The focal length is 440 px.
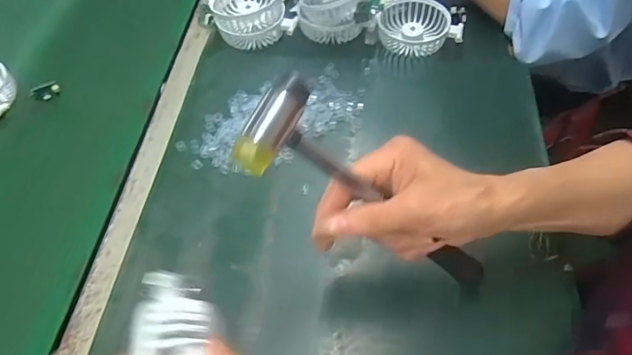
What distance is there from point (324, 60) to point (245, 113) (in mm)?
126

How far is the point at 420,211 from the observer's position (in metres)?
0.277

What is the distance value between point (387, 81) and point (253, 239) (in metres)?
0.258

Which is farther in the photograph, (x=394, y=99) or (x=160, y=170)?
(x=394, y=99)

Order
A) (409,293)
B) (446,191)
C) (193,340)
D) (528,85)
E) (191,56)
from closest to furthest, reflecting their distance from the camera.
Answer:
(193,340) → (446,191) → (409,293) → (528,85) → (191,56)

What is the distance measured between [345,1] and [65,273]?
643mm

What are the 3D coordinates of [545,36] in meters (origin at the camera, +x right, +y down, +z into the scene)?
(0.269, -0.165, 0.497)

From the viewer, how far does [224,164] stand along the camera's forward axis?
0.465 m

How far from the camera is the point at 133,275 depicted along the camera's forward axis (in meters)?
0.411

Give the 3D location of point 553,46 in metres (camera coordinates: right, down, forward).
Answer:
(0.279, -0.154, 0.497)

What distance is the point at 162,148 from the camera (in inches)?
18.94

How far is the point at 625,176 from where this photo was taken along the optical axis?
1.045 ft

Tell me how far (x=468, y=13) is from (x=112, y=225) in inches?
19.33

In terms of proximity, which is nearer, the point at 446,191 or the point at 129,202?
the point at 446,191

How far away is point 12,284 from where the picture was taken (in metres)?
0.716

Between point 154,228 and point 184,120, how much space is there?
13.2cm

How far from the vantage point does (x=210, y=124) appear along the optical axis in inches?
19.56

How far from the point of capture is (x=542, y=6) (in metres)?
0.481

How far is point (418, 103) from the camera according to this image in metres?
0.536

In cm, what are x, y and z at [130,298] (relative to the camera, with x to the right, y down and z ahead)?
(-16.5, 10.7, 40.1)

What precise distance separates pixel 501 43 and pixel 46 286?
0.789m

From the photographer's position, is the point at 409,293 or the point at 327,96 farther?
the point at 327,96

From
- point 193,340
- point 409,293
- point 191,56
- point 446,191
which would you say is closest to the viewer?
point 193,340
